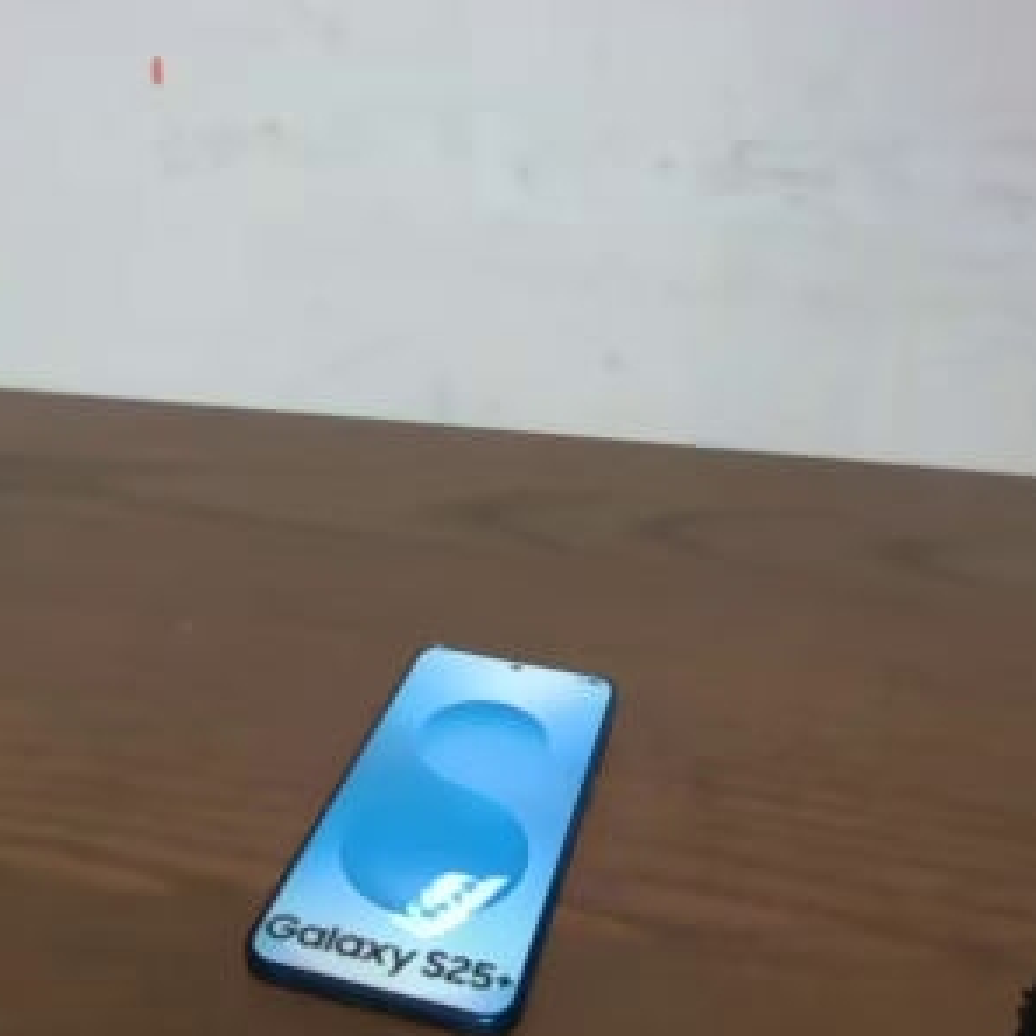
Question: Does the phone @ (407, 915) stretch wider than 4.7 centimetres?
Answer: yes

